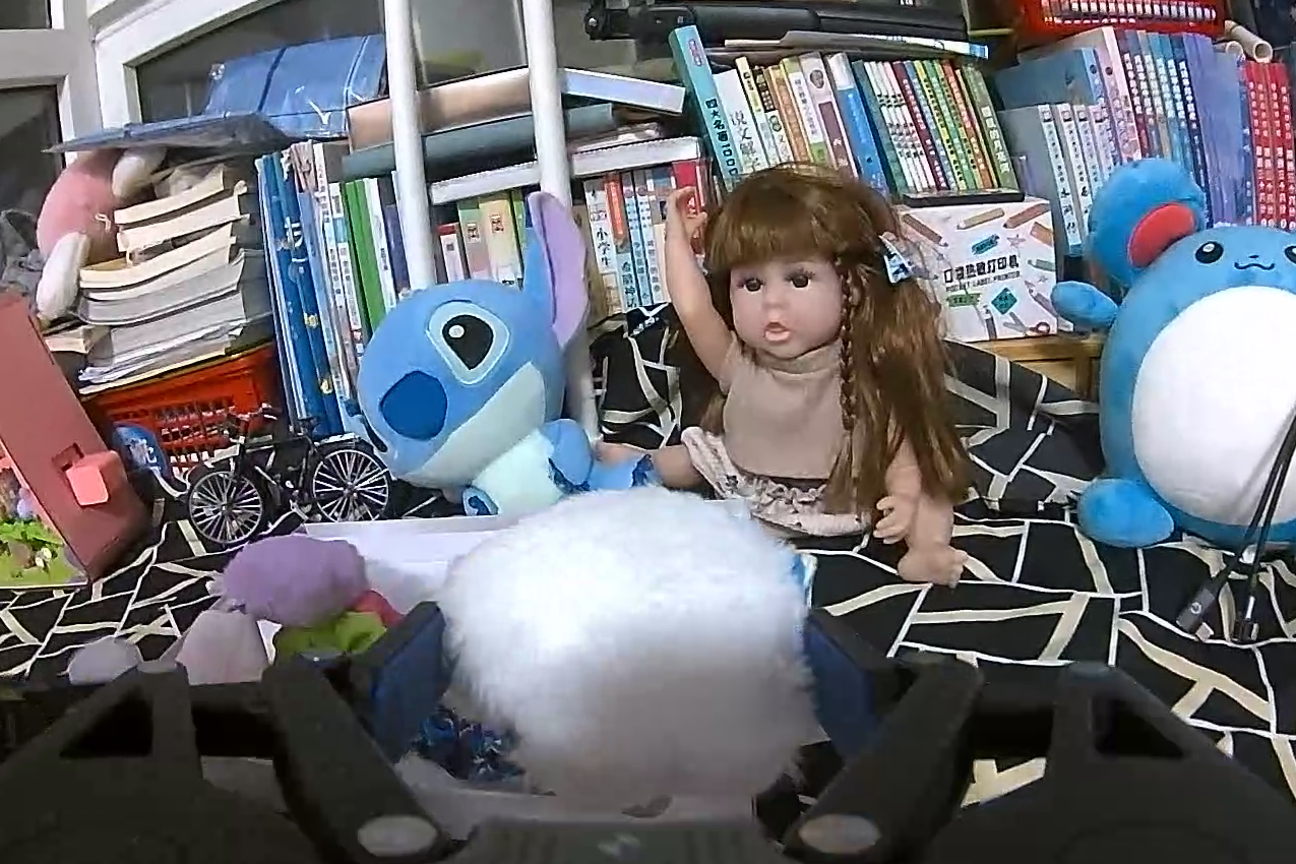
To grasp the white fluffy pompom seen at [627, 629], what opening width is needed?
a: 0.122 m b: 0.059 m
b
